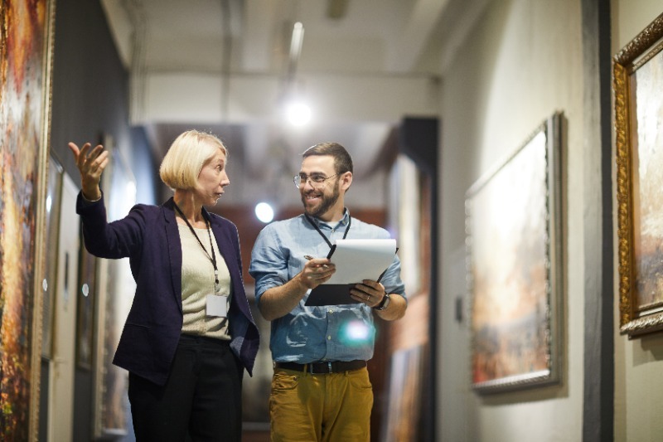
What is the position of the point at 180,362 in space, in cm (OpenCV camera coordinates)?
(-48, 45, 297)

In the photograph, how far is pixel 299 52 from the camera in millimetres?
8750

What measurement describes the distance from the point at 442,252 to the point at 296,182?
534 cm

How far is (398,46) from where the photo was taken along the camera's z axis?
28.2 feet

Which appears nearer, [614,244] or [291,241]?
[291,241]

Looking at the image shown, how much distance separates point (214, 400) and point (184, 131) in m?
0.96

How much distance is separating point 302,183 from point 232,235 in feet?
1.08

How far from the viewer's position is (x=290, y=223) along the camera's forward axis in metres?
3.42

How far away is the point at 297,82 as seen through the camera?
8844 millimetres

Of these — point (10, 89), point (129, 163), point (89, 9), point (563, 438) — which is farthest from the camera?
point (129, 163)

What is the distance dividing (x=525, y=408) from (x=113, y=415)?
10.0 ft

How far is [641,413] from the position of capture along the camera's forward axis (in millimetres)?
4016

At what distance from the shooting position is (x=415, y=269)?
9109 millimetres

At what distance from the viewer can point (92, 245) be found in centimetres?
287

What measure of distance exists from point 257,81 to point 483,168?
270cm

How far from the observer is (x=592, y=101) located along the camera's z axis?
4512 mm

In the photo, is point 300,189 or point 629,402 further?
point 629,402

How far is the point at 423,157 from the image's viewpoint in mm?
8812

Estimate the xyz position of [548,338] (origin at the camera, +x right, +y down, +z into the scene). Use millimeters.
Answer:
(1214, 659, 5215)

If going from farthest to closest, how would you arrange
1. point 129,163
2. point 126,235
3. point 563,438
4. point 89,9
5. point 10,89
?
point 129,163 → point 89,9 → point 563,438 → point 10,89 → point 126,235

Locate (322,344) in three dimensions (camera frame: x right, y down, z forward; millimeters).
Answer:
(-31, 435, 3279)

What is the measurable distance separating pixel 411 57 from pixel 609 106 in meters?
4.28
